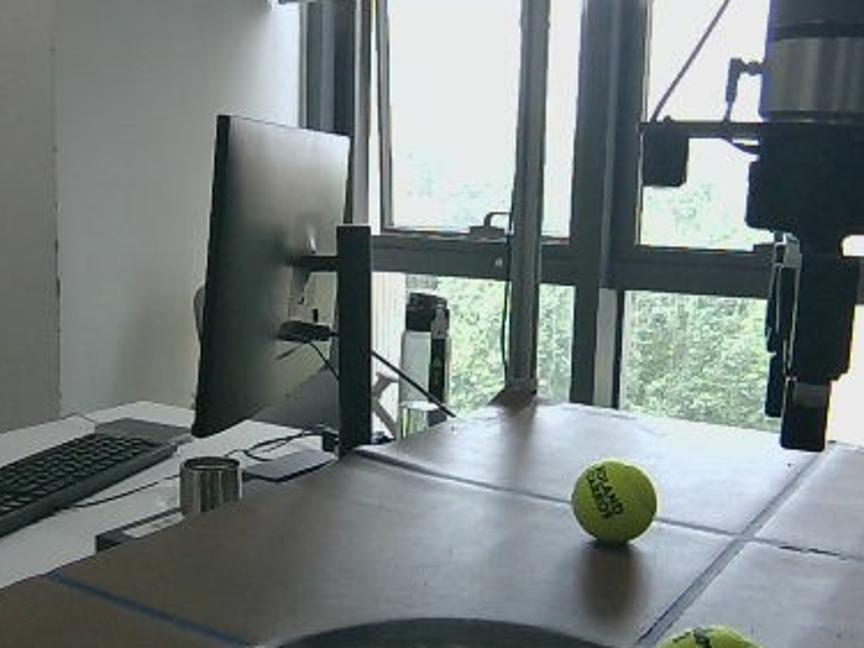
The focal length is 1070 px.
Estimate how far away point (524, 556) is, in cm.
84.6
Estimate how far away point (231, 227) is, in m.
1.050
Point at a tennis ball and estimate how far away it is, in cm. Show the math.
Location: (616, 501)
Opposite edges: (584, 471), (643, 529)
Apparent size = sqrt((643 - 584)^2 + (529 - 471)^2) = 83 px
Actual size ≈ 6.5 cm
Distance from the camera = focal length * actual size / apparent size = 1070 * 6.5 / 83 = 83.8 cm
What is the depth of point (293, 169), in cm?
123.9
